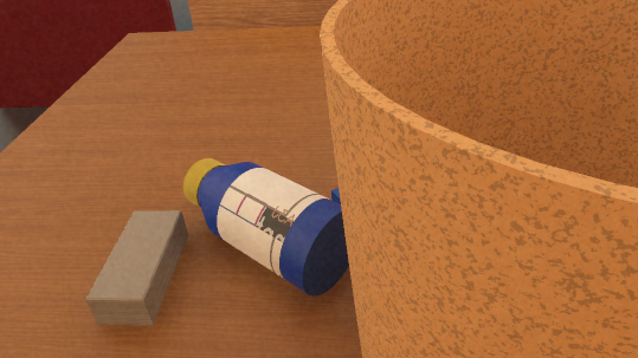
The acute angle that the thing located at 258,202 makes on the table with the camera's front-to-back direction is 49°.
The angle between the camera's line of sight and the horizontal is 37°.
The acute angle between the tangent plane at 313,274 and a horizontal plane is 90°.
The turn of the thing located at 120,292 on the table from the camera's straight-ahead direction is 4°.
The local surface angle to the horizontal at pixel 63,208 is 0°.
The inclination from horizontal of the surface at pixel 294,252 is 58°.
